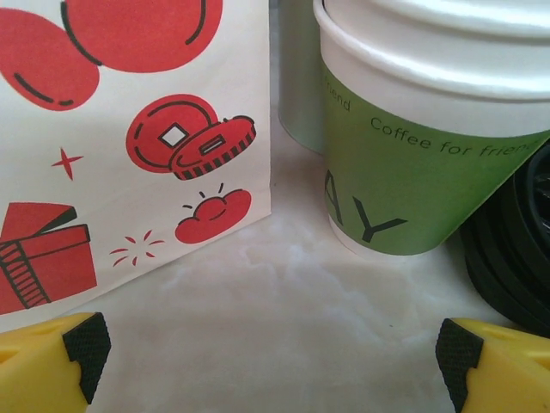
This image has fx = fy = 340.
> What is the distance between the camera and the white paper bag at pixel (129, 129)? A rough figure will do.
Around 11 centimeters.
> Guess how far the spot at pixel (342, 170) is from the lens. A rough figure will do.
Maybe 14 centimeters.
> The white paper bag at pixel (129, 129) to the green-sleeved cup at pixel (412, 172), how far? A rough figure will do.
About 9 centimeters, straight-line.
> How far does the green-sleeved cup at pixel (412, 172) lie from the point of view of this shot? A rough figure will do.
It's roughly 11 centimeters from the lens.
> Tell me which of the spot at pixel (151, 100) and the spot at pixel (502, 60) is more distant from the lens.
Farther: the spot at pixel (151, 100)
